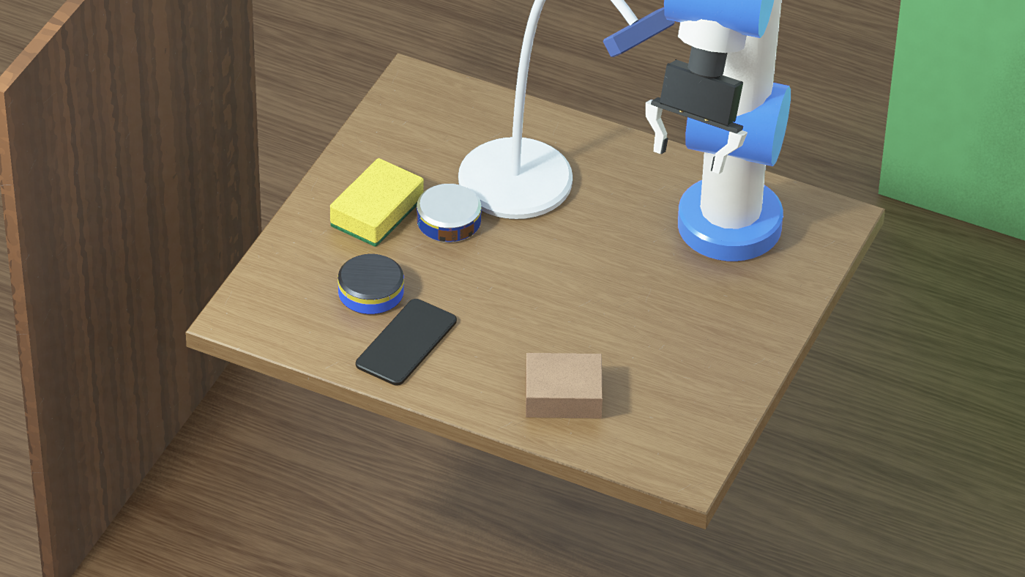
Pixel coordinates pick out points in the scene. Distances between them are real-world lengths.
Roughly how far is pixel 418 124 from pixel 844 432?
889 mm

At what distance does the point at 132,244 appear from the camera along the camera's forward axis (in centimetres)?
509.8

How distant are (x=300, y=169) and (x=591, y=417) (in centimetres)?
137.2

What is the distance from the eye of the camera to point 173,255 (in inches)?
206.42

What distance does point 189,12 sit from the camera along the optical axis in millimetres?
5027

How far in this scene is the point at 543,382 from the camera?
4.634 metres

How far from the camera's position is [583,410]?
15.192ft

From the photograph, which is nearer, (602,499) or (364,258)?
(364,258)

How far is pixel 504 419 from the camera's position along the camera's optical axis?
4.637 meters

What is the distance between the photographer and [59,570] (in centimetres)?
521.7

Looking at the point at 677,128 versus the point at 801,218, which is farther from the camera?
the point at 677,128

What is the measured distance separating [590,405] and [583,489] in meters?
0.792

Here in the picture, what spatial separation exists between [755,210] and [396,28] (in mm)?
1439

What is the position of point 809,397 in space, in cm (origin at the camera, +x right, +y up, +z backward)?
(44.6, -16.3, -554.6)

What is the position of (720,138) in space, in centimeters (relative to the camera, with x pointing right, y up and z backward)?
(26.6, 19.3, -472.6)

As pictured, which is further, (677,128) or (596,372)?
(677,128)

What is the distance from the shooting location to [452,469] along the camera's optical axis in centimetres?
542.6

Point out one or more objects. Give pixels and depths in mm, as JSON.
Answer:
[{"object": "can", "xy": [449, 213], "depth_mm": 4857}]
